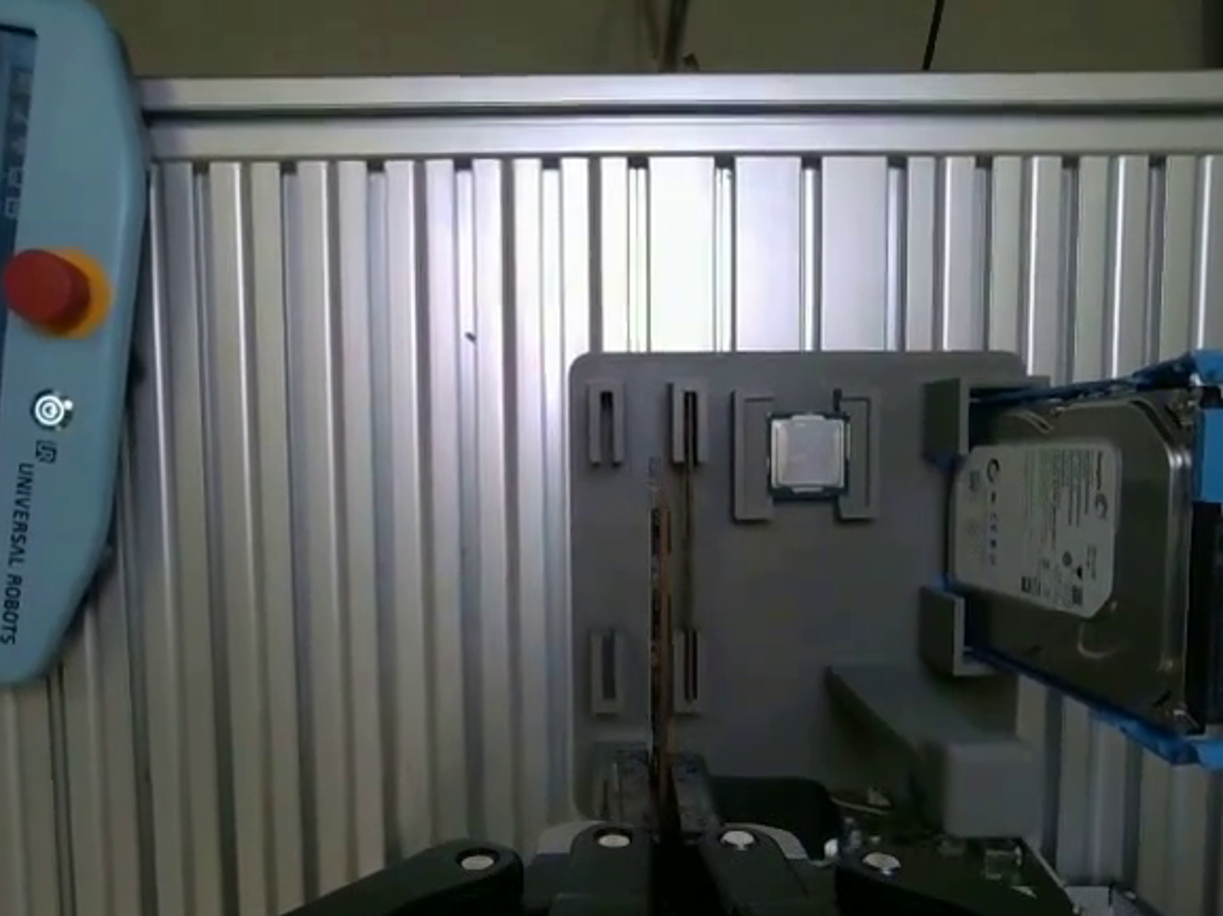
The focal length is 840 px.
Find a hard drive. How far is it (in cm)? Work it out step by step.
Pixel: (1092, 552)
Opposite edges: (1081, 697), (1118, 385)
Span in pixels = √((1118 - 1081)² + (697 - 385)²) = 314 px
True span ≈ 10.5 cm
Distance = focal length × true span / span in pixels = 840 × 10.5 / 314 = 28.1 cm
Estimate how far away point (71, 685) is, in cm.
39.2
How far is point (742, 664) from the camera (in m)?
0.386
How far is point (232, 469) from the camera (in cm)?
38.5
